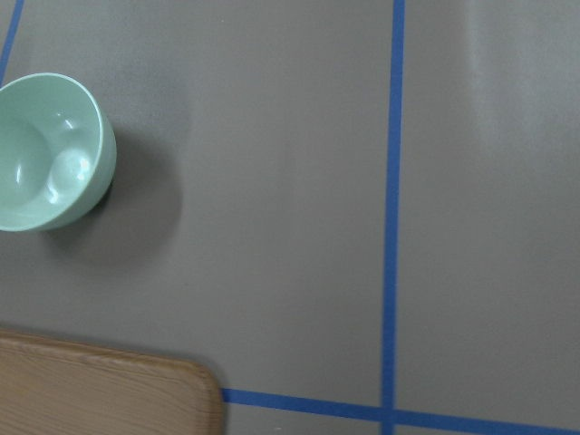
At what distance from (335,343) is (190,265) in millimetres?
134

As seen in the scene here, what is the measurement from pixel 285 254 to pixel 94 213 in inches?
7.04

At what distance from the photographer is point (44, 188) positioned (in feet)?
1.266

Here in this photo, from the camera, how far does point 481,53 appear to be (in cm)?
34.2

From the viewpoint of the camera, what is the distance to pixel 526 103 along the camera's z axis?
327 millimetres

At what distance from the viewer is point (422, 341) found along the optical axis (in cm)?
30.6

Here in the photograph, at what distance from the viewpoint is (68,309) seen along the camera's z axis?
0.363 m

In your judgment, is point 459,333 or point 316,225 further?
point 316,225

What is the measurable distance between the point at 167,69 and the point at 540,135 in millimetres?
325

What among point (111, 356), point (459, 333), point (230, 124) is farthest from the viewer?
point (230, 124)

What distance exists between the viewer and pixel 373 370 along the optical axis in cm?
30.8

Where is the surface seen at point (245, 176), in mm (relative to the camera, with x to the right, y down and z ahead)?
(-39, -37, 359)

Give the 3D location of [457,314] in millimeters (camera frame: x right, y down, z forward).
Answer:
(121, 69, 306)

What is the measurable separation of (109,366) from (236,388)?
102 millimetres

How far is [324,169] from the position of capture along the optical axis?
347 millimetres

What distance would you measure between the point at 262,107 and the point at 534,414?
12.22 inches

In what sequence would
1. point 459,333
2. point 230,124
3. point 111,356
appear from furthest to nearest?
point 230,124 > point 111,356 > point 459,333

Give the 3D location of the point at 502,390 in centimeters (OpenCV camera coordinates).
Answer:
(14.7, 11.8, 29.1)

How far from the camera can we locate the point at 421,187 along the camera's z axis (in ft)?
1.079

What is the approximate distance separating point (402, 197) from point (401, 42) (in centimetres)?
13.6

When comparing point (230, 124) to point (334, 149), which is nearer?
point (334, 149)

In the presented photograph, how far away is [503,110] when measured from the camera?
0.329 metres

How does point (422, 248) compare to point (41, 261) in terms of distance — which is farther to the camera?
point (41, 261)
